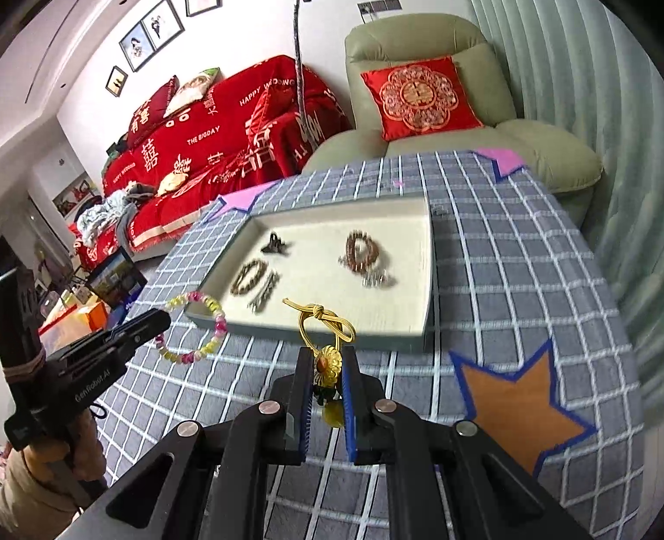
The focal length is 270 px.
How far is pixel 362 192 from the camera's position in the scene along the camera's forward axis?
44.5 cm

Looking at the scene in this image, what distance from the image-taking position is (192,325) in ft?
1.10

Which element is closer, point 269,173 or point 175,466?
point 175,466

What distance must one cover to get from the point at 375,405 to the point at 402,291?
0.20 metres

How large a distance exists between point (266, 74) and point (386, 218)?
150.0 cm

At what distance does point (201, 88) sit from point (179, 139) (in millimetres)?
424

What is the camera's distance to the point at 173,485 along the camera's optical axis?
0.120 ft

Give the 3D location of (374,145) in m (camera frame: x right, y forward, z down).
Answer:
(0.150, 0.865, -0.440)

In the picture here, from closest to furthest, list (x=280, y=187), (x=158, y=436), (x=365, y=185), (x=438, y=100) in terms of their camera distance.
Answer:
(x=158, y=436) < (x=365, y=185) < (x=280, y=187) < (x=438, y=100)

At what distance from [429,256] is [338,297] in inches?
4.23

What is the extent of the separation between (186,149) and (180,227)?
2.394 ft

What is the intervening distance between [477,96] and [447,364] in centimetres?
116.0

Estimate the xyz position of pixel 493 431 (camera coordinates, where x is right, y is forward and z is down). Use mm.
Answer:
(124, 146, 119)

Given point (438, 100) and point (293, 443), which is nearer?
point (293, 443)

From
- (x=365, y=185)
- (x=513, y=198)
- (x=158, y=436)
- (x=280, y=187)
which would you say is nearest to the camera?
(x=158, y=436)

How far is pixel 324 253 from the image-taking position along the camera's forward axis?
35.0 cm

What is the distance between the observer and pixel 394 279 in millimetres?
285

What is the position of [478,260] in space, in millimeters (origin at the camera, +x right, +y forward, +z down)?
(165, 268, -13)

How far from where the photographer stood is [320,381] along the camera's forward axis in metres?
0.11

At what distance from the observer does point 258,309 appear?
31.2cm

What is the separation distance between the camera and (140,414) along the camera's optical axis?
245 millimetres

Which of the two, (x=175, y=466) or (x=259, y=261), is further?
(x=259, y=261)

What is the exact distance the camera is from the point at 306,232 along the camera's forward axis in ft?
1.32
